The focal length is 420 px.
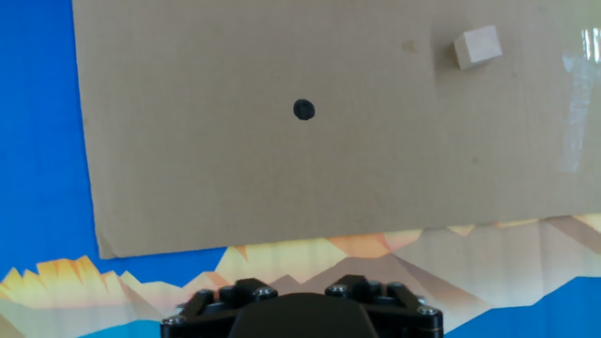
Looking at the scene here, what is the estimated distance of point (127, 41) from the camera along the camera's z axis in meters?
0.44

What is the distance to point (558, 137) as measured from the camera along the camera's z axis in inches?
16.98

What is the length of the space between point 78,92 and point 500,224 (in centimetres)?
45.9

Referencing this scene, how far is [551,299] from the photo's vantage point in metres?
0.44

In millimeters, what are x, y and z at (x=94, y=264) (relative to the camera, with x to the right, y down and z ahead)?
(-223, 95, 452)

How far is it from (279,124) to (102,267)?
0.24m

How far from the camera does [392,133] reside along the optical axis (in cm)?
43.5

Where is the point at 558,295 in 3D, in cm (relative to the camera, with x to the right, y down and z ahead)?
(26.2, 12.4, 43.8)

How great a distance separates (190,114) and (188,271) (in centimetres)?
16.6

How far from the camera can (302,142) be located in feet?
1.44

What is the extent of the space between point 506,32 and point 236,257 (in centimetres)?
36.0

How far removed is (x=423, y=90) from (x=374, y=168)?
0.09 metres

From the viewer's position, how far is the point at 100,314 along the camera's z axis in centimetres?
45.4

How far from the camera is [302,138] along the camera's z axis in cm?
43.8

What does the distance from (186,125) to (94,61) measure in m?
0.12

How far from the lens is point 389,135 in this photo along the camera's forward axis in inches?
17.15

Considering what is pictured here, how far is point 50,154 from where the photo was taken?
44.9 centimetres

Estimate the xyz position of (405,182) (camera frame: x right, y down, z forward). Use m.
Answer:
(0.104, 0.008, 0.437)
